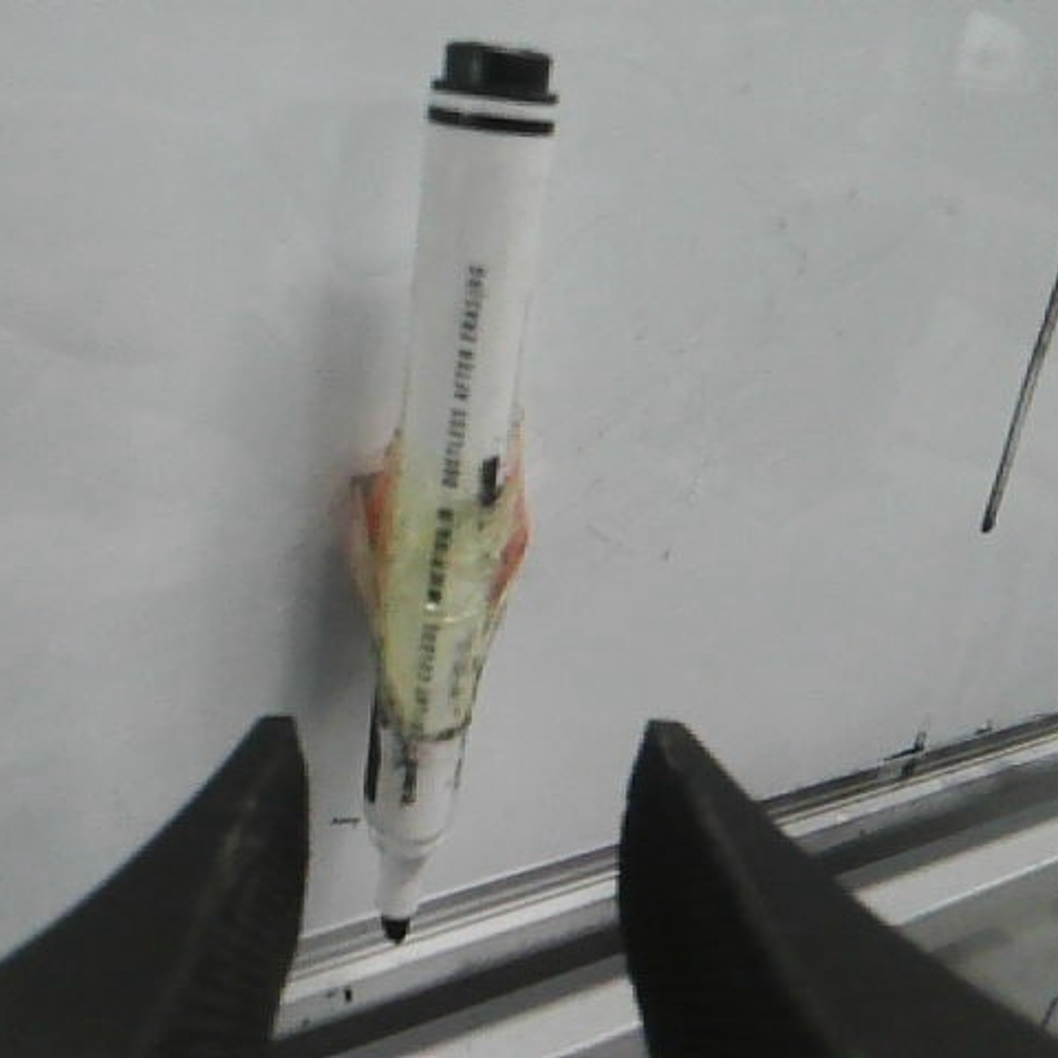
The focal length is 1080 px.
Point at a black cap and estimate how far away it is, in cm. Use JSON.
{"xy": [494, 71], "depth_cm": 12.2}
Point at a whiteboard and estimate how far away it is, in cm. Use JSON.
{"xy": [91, 252], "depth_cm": 12.2}
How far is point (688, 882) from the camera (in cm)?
9.0
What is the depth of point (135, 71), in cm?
11.6
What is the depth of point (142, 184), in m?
0.121
